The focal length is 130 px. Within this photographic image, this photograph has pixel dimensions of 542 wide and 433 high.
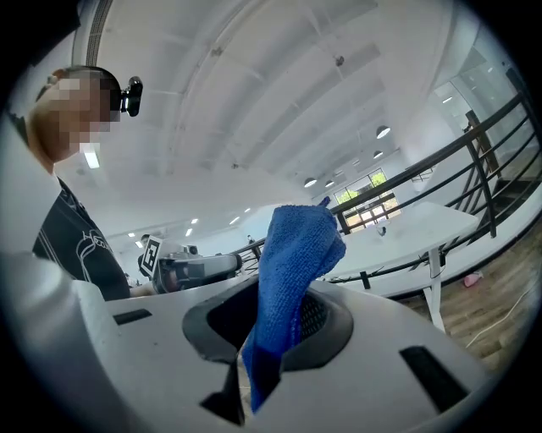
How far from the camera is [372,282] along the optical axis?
100.3 cm

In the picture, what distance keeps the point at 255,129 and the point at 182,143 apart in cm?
195.7

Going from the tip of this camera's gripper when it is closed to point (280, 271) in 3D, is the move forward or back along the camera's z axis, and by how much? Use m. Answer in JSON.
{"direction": "back", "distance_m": 0.021}

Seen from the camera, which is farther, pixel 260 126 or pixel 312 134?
pixel 312 134

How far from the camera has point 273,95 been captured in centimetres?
240.8

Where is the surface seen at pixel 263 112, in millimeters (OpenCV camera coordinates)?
(-194, -2633, 2800)

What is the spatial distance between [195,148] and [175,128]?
2.869 ft

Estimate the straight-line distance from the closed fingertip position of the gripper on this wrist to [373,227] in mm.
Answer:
1072

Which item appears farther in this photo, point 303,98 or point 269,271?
point 303,98

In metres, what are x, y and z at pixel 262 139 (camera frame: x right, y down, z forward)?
(-0.272, -2.441, 3.832)

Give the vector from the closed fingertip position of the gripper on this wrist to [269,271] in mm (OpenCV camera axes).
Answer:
(6, -11, -16)

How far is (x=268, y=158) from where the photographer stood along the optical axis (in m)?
4.707

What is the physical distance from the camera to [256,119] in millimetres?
2900

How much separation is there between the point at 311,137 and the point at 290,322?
5.318m

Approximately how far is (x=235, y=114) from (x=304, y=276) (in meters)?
3.479

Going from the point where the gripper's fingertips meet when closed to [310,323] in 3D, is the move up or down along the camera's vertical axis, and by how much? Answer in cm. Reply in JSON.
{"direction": "down", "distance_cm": 2.7}

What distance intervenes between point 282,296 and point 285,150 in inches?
203.51

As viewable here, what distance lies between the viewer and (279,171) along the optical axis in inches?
220.27

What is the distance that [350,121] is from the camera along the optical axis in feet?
12.183

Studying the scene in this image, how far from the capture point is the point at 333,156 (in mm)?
5579

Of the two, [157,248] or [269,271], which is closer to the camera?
[269,271]

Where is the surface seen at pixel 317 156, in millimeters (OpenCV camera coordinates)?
(2078, -2630, 5356)

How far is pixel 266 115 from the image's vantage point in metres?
2.908

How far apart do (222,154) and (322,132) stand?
3624 mm

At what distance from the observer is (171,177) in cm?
294.3

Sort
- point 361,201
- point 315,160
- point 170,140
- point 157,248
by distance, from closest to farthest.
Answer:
point 157,248 → point 361,201 → point 170,140 → point 315,160

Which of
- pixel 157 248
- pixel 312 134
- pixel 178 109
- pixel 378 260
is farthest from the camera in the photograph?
pixel 312 134
